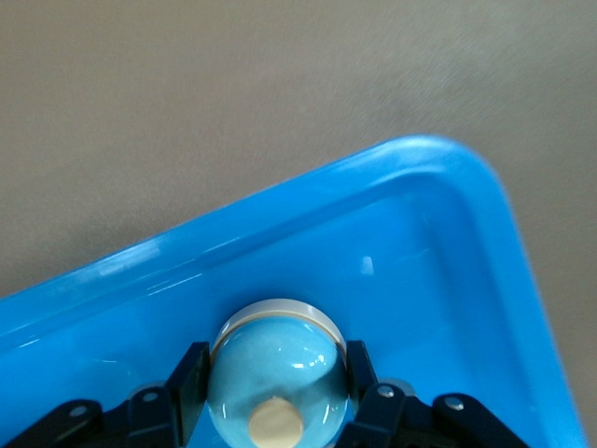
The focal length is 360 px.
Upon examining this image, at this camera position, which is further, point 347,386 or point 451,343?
point 451,343

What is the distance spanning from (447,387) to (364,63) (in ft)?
0.515

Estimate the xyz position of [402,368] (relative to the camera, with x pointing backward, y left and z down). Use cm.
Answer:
(-17.3, -4.9, 6.9)

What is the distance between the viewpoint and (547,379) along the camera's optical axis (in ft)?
0.471

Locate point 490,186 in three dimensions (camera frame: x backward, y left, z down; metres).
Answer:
(-0.132, -0.070, -0.014)

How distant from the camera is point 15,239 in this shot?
0.544 feet

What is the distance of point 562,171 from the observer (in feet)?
0.544

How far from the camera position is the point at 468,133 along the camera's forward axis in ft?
0.533

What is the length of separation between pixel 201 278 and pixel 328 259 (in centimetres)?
5.9

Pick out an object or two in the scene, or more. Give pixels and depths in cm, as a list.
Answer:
- blue bell (278, 369): 12.9 cm

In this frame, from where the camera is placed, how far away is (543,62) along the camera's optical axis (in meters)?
0.159

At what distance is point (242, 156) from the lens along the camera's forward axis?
163mm

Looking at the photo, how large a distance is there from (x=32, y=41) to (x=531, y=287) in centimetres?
23.0

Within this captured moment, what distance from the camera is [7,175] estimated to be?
6.38 inches

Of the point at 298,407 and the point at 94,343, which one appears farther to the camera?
the point at 94,343

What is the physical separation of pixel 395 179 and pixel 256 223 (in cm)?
5.4

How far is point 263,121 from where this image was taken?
16.1 centimetres
